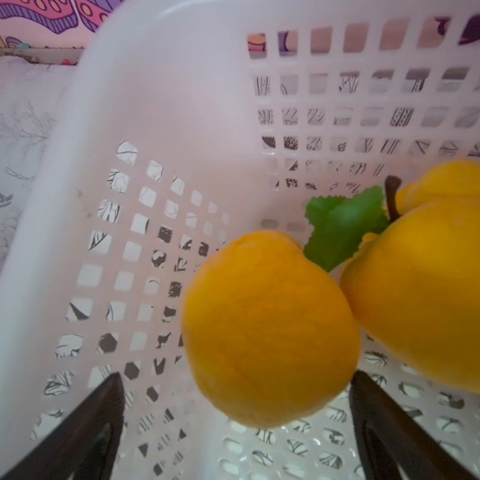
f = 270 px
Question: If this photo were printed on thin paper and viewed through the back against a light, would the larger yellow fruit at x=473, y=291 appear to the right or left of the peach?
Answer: Left

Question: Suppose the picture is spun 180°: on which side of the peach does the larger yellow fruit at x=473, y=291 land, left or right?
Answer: Left

